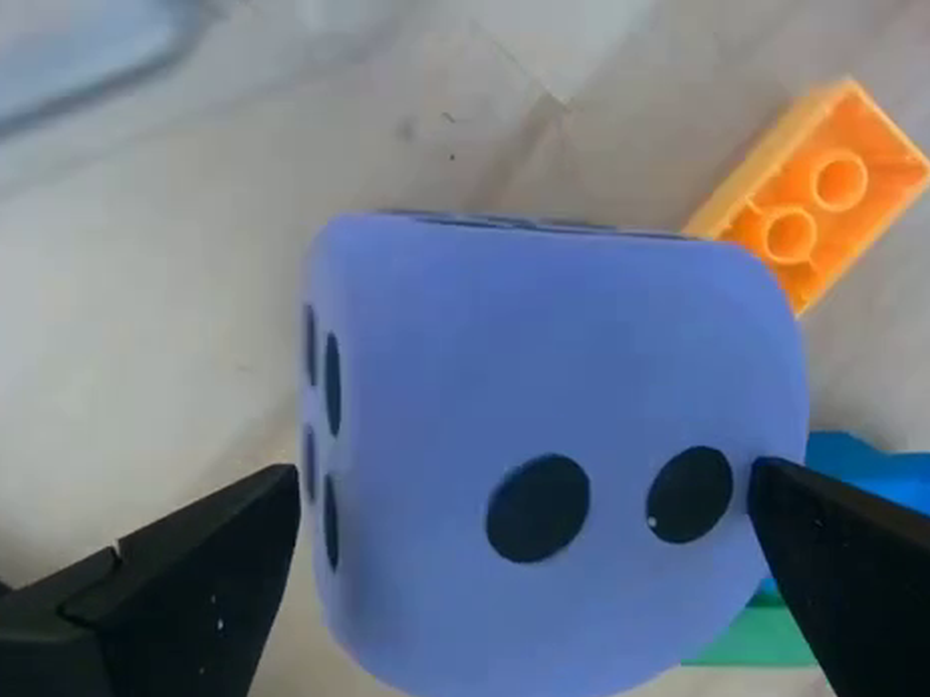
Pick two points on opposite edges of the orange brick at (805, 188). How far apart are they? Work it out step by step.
Physical size: about 3.4 cm
Edge pixels: (757, 145), (869, 246)
Size in the image = sqrt((869 - 757)^2 + (246 - 145)^2) = 151 px
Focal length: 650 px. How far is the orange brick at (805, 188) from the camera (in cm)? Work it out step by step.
Depth = focal length * physical size / size in the image = 650 * 3.4 / 151 = 14.6 cm
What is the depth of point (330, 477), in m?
0.095
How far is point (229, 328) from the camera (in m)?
0.174
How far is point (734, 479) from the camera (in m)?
0.106
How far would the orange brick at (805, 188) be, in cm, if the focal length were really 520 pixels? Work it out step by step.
Depth = focal length * physical size / size in the image = 520 * 3.4 / 151 = 11.7 cm
